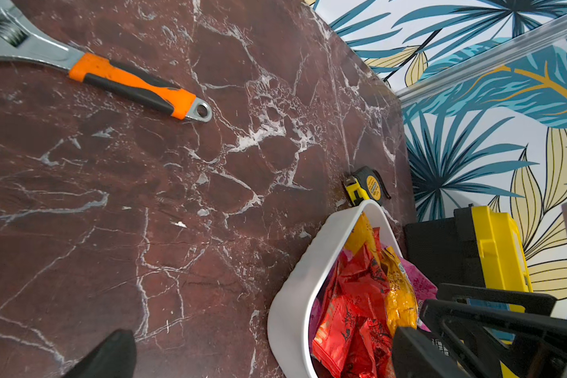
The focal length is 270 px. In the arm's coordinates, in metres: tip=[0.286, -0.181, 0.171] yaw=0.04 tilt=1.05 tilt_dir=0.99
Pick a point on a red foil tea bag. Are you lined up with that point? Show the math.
Red foil tea bag: pixel (332, 340)
Going straight down, the gripper lands at: (111, 308)
Gap right in the picture ≈ 0.176 m
Gap up in the picture ≈ -0.033 m
Picture right, in the arm's axes = (cos(yaw), sin(yaw)) = (cos(0.04), sin(0.04)) = (0.999, 0.040)
Picture up, in the arm's axes = (-sin(yaw), cos(yaw)) = (-0.040, 0.999)
Move = gap right * picture right + gap up * picture up = 0.176 * (0.999, 0.040) + (-0.033) * (-0.040, 0.999) = (0.177, -0.026) m
New position = tip + move = (0.286, -0.181) + (0.177, -0.026) = (0.463, -0.207) m
Length of the move = sqrt(0.177^2 + (-0.026)^2) = 0.179 m
Lined up (within 0.02 m)? 0.179 >= 0.02, so no
